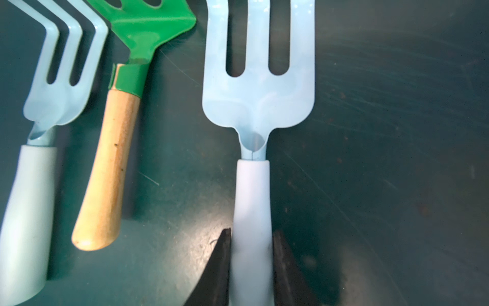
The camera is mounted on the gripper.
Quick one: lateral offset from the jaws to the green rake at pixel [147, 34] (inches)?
left by 2.8 in
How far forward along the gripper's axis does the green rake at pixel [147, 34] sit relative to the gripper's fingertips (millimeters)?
about 83 mm
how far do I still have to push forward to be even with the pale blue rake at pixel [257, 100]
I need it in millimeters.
about 44 mm
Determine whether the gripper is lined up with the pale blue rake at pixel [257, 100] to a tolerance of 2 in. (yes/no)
no
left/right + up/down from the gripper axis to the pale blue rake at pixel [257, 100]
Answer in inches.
right by 0.3 in, up by 2.6 in
